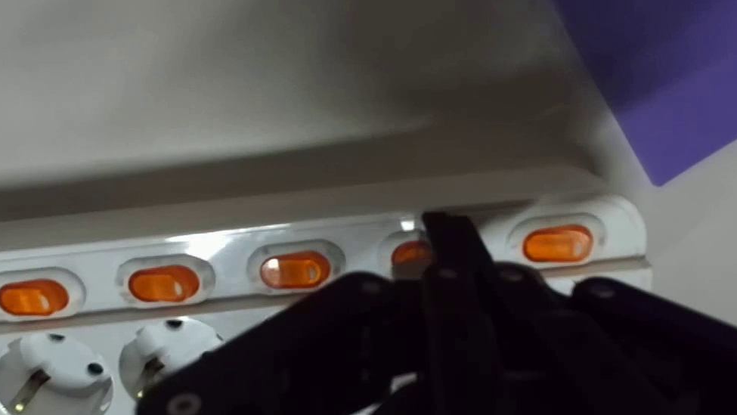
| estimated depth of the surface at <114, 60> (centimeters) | 18.4 |
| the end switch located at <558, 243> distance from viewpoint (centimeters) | 18.0 |
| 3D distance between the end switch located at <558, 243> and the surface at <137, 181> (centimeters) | 14.7 |
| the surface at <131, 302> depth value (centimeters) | 17.7 |
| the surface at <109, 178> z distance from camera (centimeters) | 19.8 |
